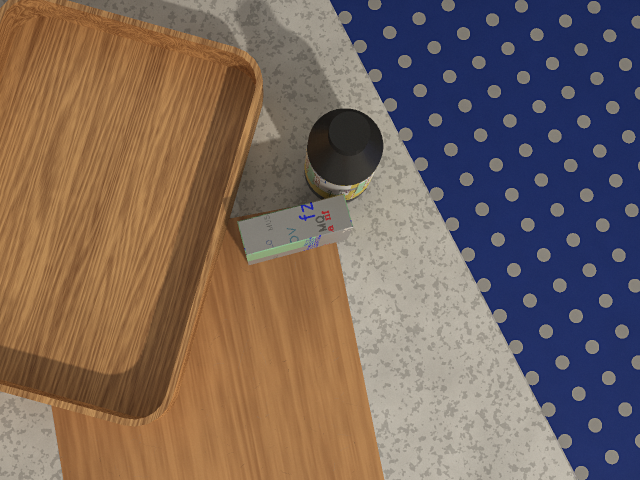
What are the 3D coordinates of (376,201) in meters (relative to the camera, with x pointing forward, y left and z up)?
(0.832, -0.048, 0.033)

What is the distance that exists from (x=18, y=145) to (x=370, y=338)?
0.339 meters

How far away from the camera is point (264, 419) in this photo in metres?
0.802

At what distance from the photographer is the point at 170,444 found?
0.796m

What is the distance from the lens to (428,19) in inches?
60.68

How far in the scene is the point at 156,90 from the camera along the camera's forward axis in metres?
0.832

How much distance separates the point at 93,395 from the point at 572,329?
0.896m

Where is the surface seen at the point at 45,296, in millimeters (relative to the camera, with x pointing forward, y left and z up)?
(805, 228, -47)

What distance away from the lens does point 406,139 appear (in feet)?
4.966

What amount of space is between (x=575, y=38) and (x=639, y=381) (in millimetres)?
548

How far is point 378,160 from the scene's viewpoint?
0.736m

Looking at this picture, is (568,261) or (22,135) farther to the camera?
(568,261)

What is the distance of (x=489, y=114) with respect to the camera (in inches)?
60.03

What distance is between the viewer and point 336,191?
2.540 ft

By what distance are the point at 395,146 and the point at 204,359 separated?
24.4cm

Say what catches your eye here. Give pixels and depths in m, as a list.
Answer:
- box (295, 229): 0.754 m

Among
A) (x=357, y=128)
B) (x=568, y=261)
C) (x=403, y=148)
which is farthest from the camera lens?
(x=568, y=261)

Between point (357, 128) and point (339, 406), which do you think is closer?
point (357, 128)
